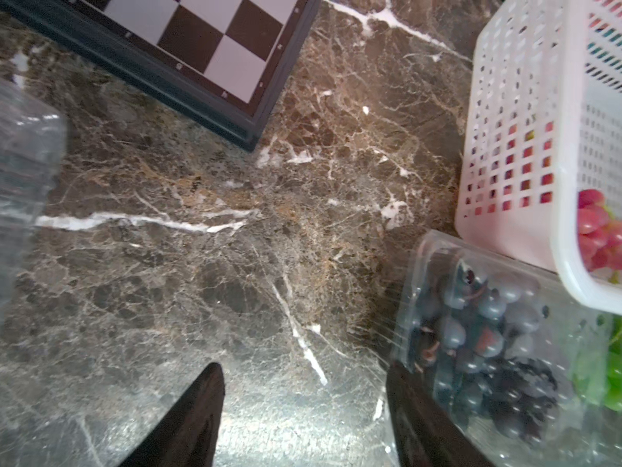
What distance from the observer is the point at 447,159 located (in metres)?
0.252

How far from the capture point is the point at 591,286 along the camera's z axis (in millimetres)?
142

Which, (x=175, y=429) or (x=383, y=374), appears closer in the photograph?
(x=175, y=429)

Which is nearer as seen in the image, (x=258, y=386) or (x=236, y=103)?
(x=236, y=103)

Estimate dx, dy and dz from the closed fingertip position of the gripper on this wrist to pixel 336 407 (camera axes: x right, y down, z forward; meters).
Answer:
(0.023, 0.080, 0.114)

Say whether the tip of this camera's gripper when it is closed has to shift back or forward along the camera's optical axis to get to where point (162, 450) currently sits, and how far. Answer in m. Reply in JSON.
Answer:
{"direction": "back", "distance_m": 0.037}

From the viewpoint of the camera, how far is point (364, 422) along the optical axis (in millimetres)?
219

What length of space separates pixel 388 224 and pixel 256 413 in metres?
0.171

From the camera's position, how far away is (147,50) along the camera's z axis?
0.139 m

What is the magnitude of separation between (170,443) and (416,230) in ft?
0.737

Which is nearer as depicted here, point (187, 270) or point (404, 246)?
point (187, 270)

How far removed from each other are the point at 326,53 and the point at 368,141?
7.6 cm

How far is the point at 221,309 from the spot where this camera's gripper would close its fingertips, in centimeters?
10.6

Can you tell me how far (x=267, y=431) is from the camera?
193 mm

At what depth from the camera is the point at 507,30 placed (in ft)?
0.707

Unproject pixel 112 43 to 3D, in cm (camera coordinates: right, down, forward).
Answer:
(-10.6, -9.5, 13.4)

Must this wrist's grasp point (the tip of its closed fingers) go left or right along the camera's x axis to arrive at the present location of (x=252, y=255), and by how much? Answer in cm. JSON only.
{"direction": "left", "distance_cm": 4.0}

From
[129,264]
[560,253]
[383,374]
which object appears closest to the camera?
[560,253]

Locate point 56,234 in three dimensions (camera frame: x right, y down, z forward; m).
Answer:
(-0.154, 0.000, 0.153)

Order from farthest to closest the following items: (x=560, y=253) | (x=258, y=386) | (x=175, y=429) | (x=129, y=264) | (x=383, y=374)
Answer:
(x=383, y=374) > (x=258, y=386) > (x=129, y=264) > (x=560, y=253) > (x=175, y=429)

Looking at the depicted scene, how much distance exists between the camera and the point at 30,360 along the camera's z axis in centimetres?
14.9

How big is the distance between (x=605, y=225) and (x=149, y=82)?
0.349 meters

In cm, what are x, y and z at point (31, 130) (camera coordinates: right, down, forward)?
(-16.8, -5.8, 15.0)

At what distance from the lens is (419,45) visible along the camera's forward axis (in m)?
0.243

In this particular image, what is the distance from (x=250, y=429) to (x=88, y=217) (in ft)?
0.567

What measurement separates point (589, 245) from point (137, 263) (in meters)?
0.324

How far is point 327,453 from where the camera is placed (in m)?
0.208
